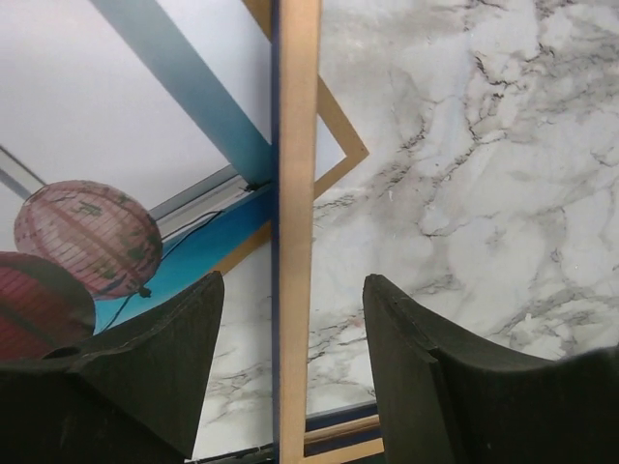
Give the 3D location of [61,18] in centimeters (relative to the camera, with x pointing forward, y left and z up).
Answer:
(13.7, 9.2, 8.0)

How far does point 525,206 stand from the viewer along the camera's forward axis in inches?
9.53

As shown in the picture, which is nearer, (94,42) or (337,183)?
(94,42)

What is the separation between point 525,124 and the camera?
218 millimetres

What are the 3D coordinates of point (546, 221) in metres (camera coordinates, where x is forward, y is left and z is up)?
(0.253, -0.158, 0.010)

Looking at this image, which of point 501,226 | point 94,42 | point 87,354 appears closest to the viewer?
point 87,354

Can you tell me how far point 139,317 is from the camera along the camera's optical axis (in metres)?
0.098

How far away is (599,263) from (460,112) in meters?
0.184

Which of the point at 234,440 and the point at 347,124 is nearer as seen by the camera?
the point at 347,124

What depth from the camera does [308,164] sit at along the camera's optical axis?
0.164 meters

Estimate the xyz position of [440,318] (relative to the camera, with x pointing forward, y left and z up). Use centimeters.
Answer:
(9.8, -3.3, -2.1)

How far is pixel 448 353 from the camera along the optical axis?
73 mm

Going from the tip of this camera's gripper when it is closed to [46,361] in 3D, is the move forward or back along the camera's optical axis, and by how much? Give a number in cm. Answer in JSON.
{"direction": "back", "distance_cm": 7.9}

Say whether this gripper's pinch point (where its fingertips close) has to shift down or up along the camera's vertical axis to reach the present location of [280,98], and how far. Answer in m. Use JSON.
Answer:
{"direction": "up", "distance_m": 0.074}

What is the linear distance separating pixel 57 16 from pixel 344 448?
280 mm

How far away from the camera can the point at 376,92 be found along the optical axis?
185 mm

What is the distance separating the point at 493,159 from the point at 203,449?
0.255 meters

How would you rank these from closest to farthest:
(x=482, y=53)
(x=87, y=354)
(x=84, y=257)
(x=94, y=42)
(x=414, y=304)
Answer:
(x=87, y=354)
(x=414, y=304)
(x=94, y=42)
(x=84, y=257)
(x=482, y=53)

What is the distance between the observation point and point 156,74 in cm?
15.2

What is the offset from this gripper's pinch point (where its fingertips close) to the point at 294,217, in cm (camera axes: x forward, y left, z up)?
(2.2, 0.2, 2.7)

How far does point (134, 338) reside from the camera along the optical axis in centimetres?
8.4

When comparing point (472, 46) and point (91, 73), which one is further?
point (472, 46)

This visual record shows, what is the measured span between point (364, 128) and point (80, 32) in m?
0.125

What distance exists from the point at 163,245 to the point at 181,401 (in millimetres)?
92

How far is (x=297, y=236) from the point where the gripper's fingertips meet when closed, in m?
0.032

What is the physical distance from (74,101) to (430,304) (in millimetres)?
224

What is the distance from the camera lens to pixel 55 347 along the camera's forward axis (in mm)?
183
